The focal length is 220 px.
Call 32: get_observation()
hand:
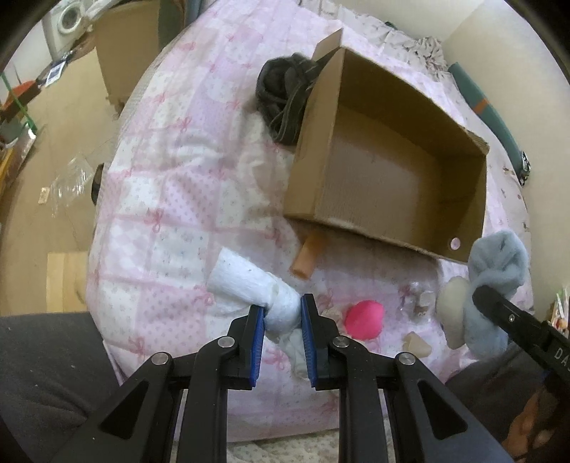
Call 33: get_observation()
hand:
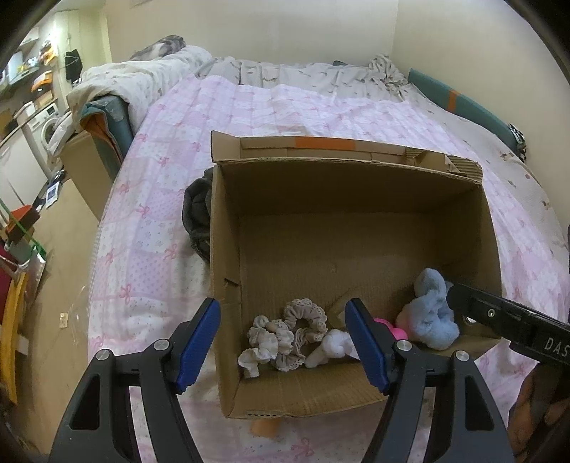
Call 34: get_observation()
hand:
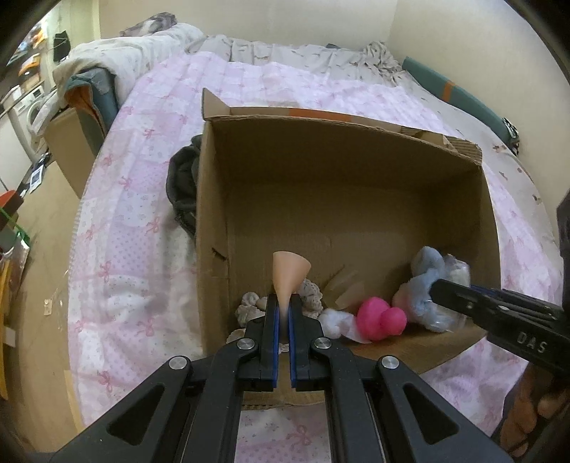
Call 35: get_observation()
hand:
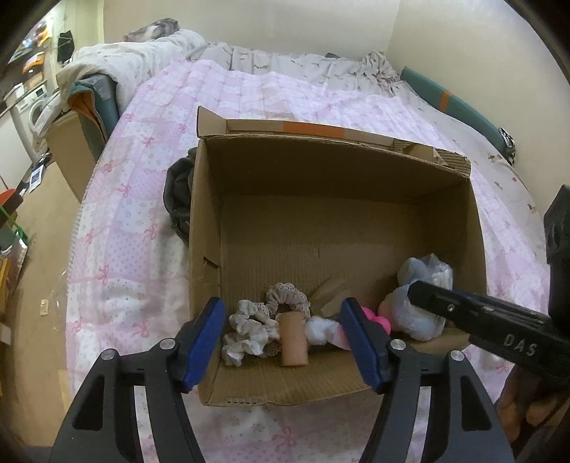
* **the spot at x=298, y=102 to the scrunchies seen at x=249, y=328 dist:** 54.9 centimetres
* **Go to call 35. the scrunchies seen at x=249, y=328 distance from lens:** 17.8 centimetres
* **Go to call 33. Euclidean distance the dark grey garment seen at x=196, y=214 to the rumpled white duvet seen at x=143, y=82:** 44.1 centimetres
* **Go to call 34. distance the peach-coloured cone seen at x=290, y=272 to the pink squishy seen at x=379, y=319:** 12.6 centimetres
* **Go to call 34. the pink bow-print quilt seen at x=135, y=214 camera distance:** 24.1 centimetres
